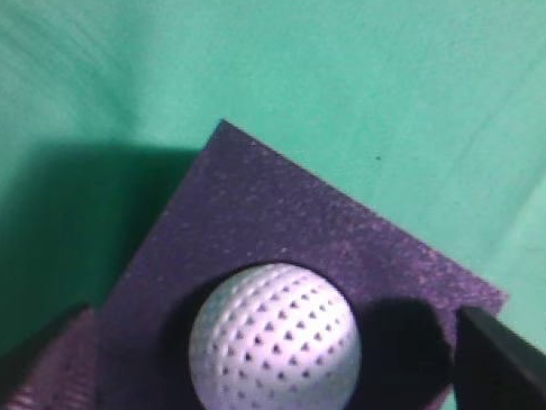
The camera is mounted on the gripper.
What distance separates the surface at (490, 222) from the surface at (465, 119)? Use cm. Answer in a sentence. The surface at (490, 222) and the surface at (465, 119) are 4.2 centimeters apart.
Can you tell how far the surface at (187, 73) is from the camera? Use cm. Answer in a sentence. The depth of the surface at (187, 73) is 22.0 centimeters.
Which is the more faraway one, the surface at (490, 222) or the surface at (290, 342)? Answer in a sentence. In this photo, of the surface at (490, 222) and the surface at (290, 342), the more distant one is the surface at (490, 222).
For the surface at (465, 119) and the surface at (345, 248), whose distance to the camera is larger? Answer in a sentence. Between the surface at (465, 119) and the surface at (345, 248), the greater distance from the camera belongs to the surface at (465, 119).
Camera-to-surface at (108, 149) range? Use cm. Answer in a sentence. The distance from the camera to the surface at (108, 149) is 22.0 centimeters.
Work out how far the surface at (108, 149) is from the surface at (290, 342). Use cm. Answer in a sentence. The vector from the surface at (108, 149) to the surface at (290, 342) has a length of 13.1 centimeters.
Looking at this photo, what's the depth of the surface at (306, 377)? Use cm. Answer in a sentence. The surface at (306, 377) sits 12.1 centimeters from the camera.
